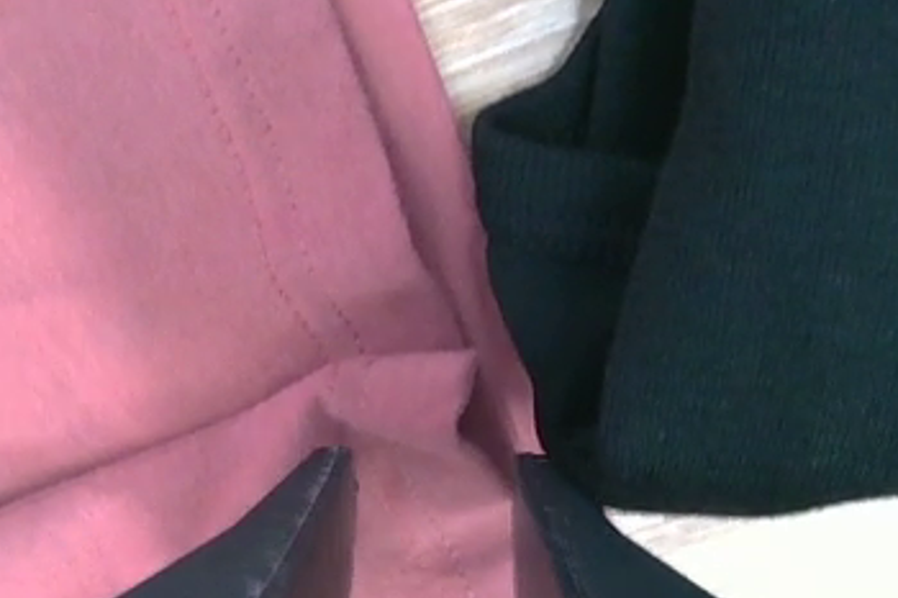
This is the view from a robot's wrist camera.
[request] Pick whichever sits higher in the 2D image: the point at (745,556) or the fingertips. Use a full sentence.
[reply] In the 2D image, the fingertips appear higher than the point at (745,556).
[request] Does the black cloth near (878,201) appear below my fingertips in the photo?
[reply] No.
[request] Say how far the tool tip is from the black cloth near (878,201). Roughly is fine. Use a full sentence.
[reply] The distance from the fingertips to the black cloth near (878,201) is 7 centimetres.
